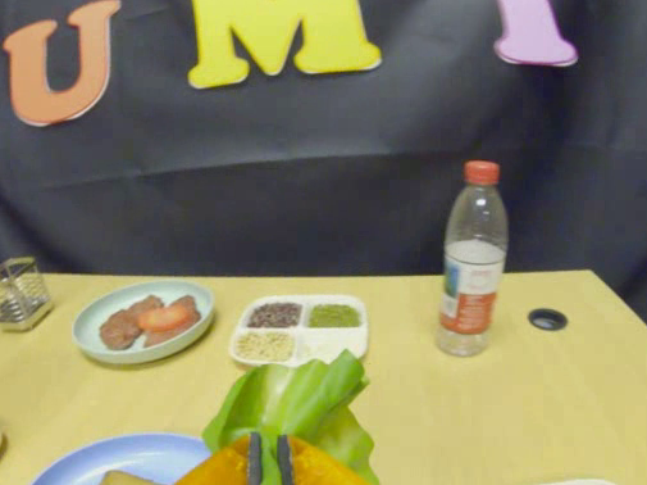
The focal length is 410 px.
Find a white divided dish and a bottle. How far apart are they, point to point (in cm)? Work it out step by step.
White divided dish: pixel (319, 343), depth ≈ 45.5 cm
Bottle: pixel (473, 246), depth ≈ 37.1 cm
Offset in the image plane ≈ 18.8 cm
Depth offset = 45.5 − 37.1 = 8.4 cm
Distance = √(offset in the image plane² + depth offset²) = √(18.8² + 8.4²) = 20.6 cm
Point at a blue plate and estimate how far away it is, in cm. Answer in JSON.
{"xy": [154, 458], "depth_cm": 28.5}
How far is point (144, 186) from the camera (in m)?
0.783
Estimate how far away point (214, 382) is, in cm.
41.8
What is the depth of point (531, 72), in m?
0.583
